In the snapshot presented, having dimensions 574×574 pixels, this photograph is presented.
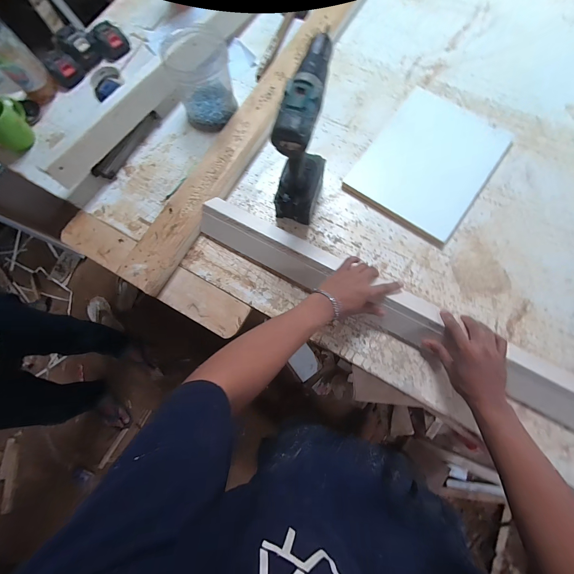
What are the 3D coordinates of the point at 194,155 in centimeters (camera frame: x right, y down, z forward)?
(-23.7, -33.9, 71.7)

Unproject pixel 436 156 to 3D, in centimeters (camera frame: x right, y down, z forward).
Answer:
(36.5, -31.9, 68.1)

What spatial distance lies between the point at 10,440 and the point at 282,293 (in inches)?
66.60

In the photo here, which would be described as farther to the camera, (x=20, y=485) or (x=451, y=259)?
(x=20, y=485)

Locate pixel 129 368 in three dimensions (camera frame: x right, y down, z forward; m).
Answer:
(-0.747, 0.386, 1.315)

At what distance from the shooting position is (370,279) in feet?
1.78

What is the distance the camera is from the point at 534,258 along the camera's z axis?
0.61m

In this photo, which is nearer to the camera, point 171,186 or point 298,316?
point 298,316

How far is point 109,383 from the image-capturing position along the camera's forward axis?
1260 millimetres

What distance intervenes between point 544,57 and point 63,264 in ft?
7.11

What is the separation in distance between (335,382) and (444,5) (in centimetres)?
142.0

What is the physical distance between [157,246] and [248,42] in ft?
2.21

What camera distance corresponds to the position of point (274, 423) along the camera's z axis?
1308 mm

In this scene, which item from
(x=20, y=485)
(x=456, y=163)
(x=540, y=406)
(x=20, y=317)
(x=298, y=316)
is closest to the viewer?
(x=298, y=316)

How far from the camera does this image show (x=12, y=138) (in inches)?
27.91

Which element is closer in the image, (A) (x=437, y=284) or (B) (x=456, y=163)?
(A) (x=437, y=284)

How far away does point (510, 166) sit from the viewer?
0.67m

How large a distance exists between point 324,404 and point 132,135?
1267mm

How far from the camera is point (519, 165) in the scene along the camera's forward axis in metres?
0.67

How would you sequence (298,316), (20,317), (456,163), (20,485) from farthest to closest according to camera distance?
1. (20,485)
2. (20,317)
3. (456,163)
4. (298,316)

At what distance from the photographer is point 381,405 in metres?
1.27

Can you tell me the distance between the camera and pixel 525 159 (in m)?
0.67

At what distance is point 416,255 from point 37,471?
6.277ft
